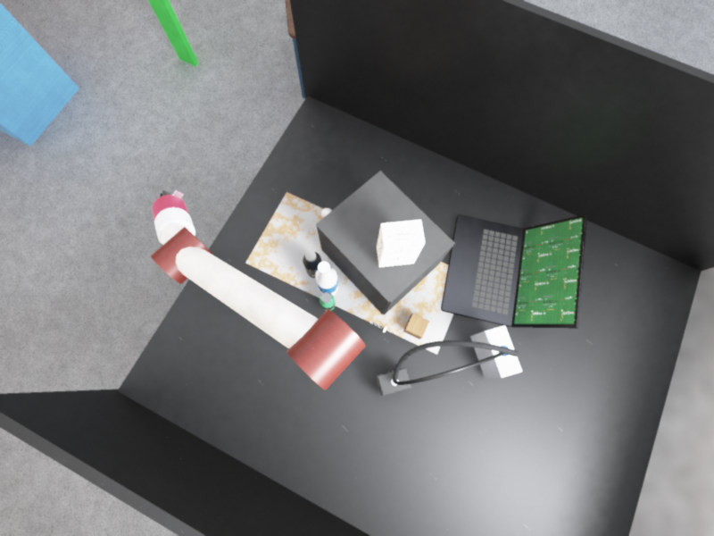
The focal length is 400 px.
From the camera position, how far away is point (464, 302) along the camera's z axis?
48.38 inches

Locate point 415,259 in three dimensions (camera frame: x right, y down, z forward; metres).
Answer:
(0.150, -0.022, 1.017)

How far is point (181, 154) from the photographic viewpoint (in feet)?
7.429

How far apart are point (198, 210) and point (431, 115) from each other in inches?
57.45

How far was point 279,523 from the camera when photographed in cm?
85.2

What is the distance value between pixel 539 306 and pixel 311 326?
2.800 feet

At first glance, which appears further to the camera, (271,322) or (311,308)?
(311,308)

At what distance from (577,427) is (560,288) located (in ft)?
1.339

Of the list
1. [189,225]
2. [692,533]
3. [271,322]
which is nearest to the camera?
[271,322]

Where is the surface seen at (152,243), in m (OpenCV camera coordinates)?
(-1.094, -0.131, 2.118)

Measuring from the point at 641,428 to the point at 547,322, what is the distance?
42.7 cm

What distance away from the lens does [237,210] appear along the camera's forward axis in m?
1.314

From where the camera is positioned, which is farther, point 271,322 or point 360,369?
point 360,369

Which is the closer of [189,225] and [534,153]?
[189,225]

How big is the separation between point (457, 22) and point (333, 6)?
339 millimetres

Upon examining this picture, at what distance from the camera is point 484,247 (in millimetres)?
1278

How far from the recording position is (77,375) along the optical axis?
6.327ft

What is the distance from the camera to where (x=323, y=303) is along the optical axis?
1149 mm

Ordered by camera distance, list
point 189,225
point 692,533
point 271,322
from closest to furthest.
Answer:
point 271,322, point 189,225, point 692,533

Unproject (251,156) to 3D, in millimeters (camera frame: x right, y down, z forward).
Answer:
(-605, -636, 2269)

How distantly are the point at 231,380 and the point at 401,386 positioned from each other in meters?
0.497

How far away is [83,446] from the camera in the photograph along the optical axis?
74.6 centimetres

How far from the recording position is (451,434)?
3.728 ft
